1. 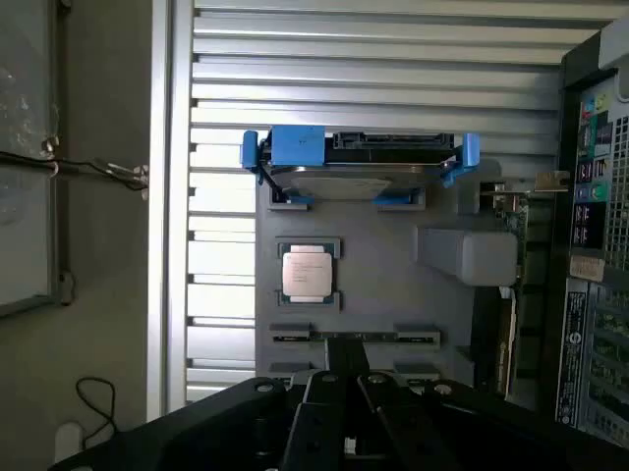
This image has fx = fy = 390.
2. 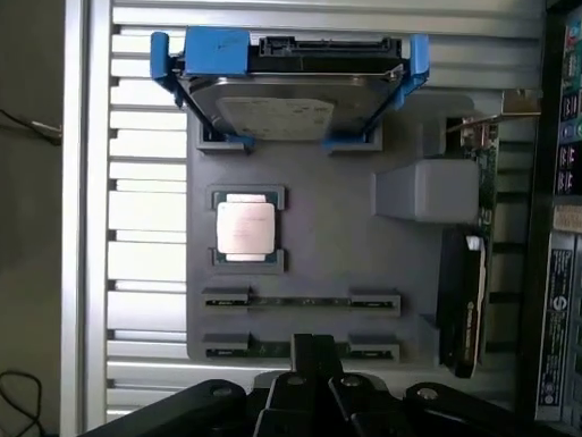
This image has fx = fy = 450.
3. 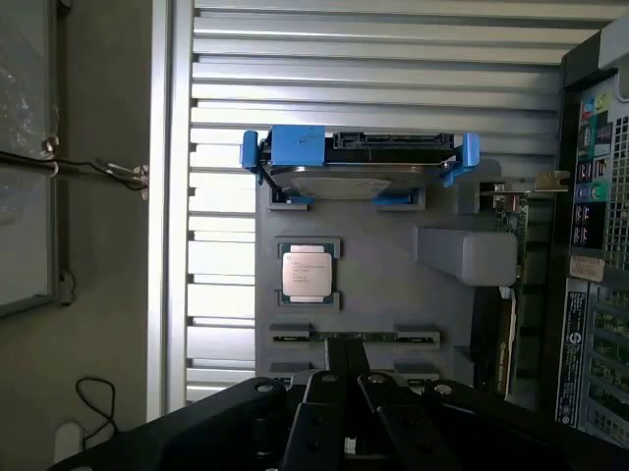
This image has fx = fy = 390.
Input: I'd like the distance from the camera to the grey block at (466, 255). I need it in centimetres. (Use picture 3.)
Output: 20.7 cm
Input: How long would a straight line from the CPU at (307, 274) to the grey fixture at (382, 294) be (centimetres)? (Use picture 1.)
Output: 7.1 cm
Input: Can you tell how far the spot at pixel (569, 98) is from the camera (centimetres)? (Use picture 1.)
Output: 32.1 cm
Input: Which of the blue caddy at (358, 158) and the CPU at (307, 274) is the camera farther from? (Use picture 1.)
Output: the CPU
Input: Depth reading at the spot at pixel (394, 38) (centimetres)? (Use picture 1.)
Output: 34.4 cm
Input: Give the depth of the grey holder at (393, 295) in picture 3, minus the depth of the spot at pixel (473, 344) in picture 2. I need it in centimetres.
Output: 7.3 cm
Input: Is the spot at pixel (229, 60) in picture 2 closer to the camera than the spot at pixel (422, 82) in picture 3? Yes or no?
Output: yes
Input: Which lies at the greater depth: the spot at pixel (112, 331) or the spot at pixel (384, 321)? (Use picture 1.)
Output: the spot at pixel (112, 331)
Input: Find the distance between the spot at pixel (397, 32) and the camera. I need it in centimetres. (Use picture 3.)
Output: 34.4 cm
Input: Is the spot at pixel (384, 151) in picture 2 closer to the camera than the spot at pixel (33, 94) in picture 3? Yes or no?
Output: yes
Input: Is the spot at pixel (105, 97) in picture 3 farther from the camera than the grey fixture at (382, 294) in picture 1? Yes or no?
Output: yes
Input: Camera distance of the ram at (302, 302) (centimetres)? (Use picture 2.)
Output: 34.1 cm
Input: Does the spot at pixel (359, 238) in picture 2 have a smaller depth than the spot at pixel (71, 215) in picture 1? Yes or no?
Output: yes
